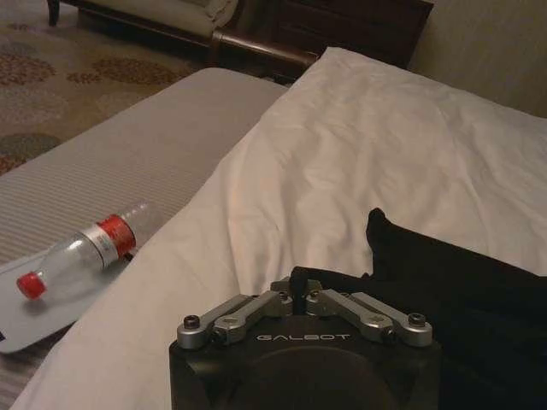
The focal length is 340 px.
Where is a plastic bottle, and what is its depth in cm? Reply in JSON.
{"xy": [69, 269], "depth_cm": 46.0}
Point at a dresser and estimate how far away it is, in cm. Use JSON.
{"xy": [379, 29], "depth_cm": 245.3}
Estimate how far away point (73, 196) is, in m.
0.634
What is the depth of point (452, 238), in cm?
46.3
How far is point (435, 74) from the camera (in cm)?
292.7
